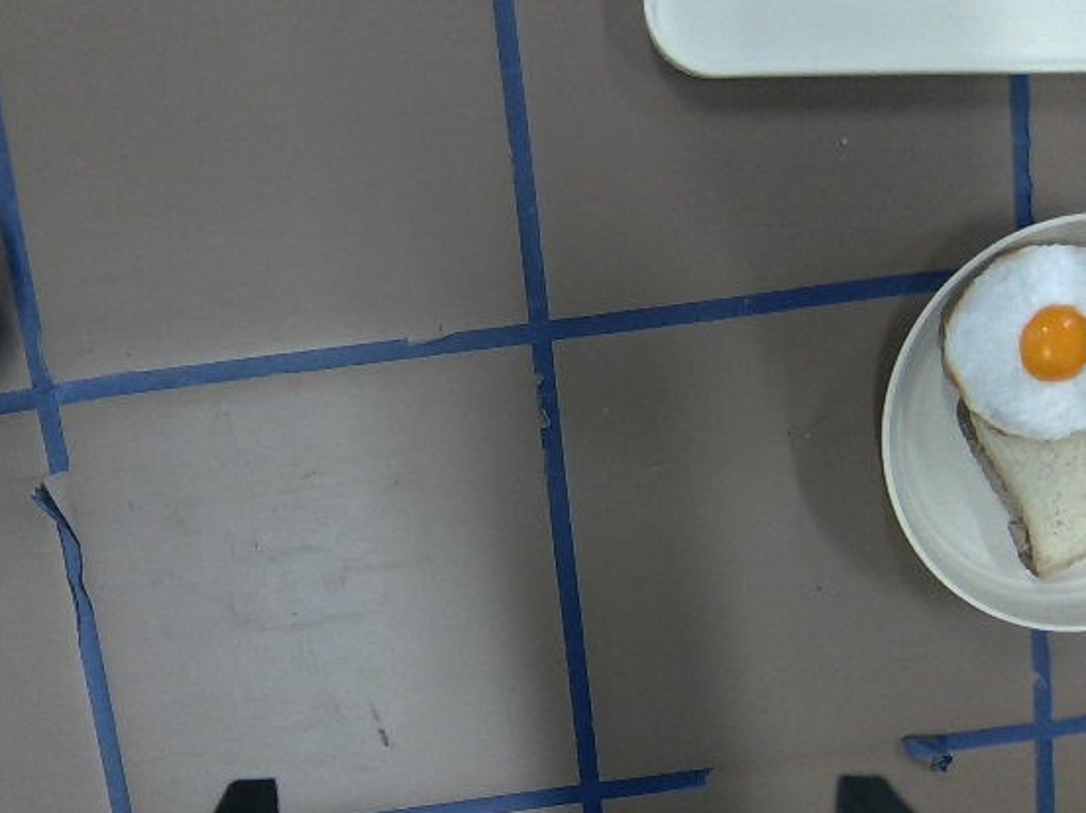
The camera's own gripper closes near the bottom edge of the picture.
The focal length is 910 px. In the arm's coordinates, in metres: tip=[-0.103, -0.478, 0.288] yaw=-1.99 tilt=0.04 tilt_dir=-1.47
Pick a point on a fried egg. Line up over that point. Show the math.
Fried egg: at (1026, 325)
Going straight down, the gripper lands at: (486, 535)
Error right in the picture ~ 0.249 m
Error up in the picture ~ 0.098 m
Picture right, in the arm's axes = (cos(yaw), sin(yaw)) = (cos(-1.99), sin(-1.99)) = (-0.407, -0.913)
Picture up, in the arm's axes = (-sin(yaw), cos(yaw)) = (0.913, -0.407)
Move = error right * picture right + error up * picture up = 0.249 * (-0.407, -0.913) + 0.098 * (0.913, -0.407) = (-0.012, -0.267) m
Target = tip + move = (-0.103, -0.478) + (-0.012, -0.267) = (-0.115, -0.745) m
Length of the move = sqrt((-0.012)**2 + (-0.267)**2) = 0.267 m
Lined up already (within 0.02 m)? 0.267 >= 0.02, so no
